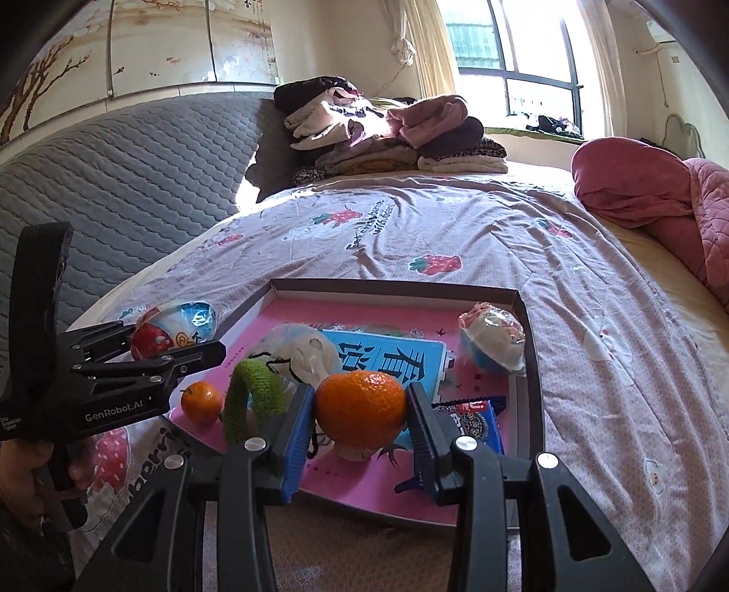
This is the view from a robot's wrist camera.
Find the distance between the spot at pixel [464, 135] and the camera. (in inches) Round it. ~35 in
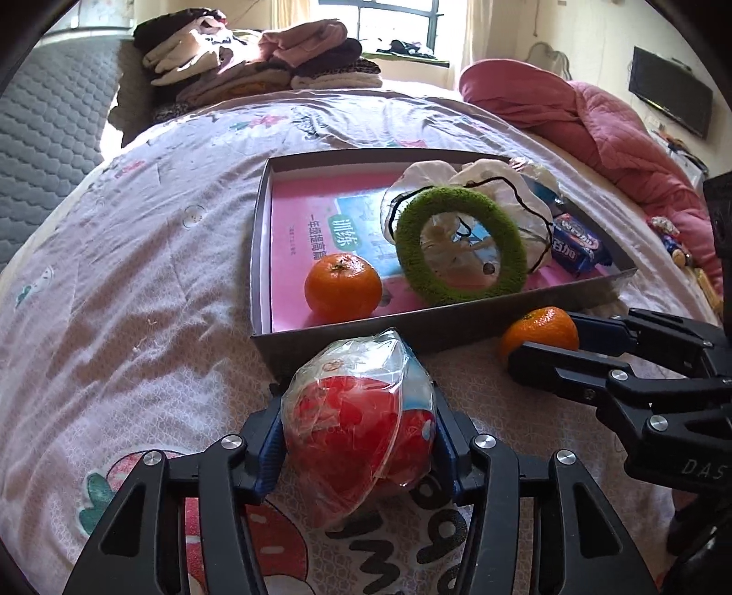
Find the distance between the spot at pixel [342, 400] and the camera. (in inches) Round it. ~3 in
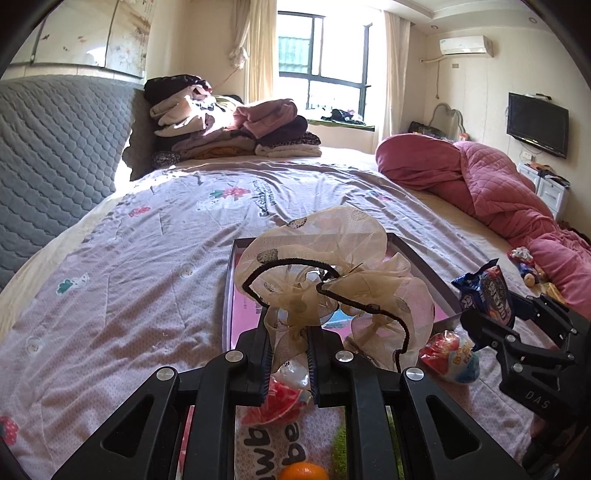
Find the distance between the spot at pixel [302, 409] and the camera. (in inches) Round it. ~6 in
